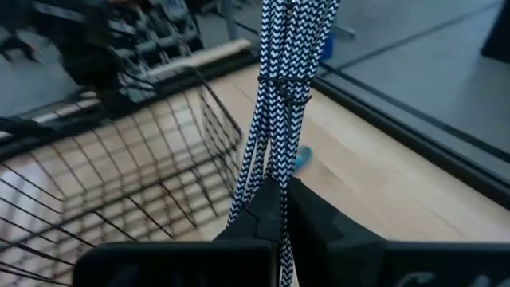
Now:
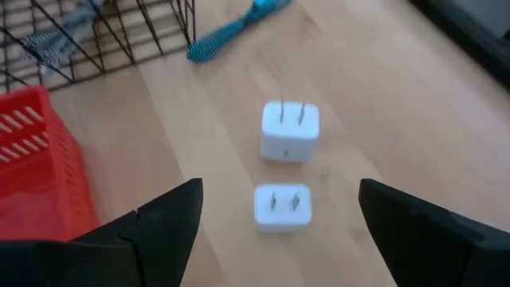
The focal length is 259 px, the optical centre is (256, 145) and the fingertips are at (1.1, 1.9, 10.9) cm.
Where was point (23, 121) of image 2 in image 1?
out of view
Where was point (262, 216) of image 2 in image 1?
out of view
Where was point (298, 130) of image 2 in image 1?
out of view
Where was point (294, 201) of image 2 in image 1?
out of view
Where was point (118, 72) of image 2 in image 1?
[183, 236]
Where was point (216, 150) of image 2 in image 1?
out of view
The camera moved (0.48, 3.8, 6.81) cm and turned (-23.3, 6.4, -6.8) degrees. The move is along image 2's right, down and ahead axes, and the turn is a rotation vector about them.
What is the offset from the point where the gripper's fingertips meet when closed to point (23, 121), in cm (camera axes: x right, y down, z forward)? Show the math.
Match in image 1: out of view, so can't triangulate
Depth ≈ 17.8 cm
Right of the camera ≈ -16.2 cm
Down from the camera ≈ -1.6 cm
From the fingertips = (right, down, depth) - fingertips = (-16.2, -1.6, 17.8) - (1.1, 1.9, 10.9) = (-17.3, -3.5, 6.9) cm
Between the fingers? no
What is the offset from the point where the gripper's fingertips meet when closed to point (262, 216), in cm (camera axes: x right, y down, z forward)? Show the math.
Match in image 1: out of view, so can't triangulate
Depth ≈ 14.9 cm
Right of the camera = (x - centre x) · depth / focal length = (262 - 256) · 14.9 / 259 = 0.3 cm
Down from the camera = (y - centre y) · depth / focal length = (216 - 145) · 14.9 / 259 = 4.1 cm
From the fingertips = (right, down, depth) - fingertips = (0.3, 4.1, 14.9) - (1.1, 1.9, 10.9) = (-0.8, 2.2, 4.0) cm
Between the fingers? no
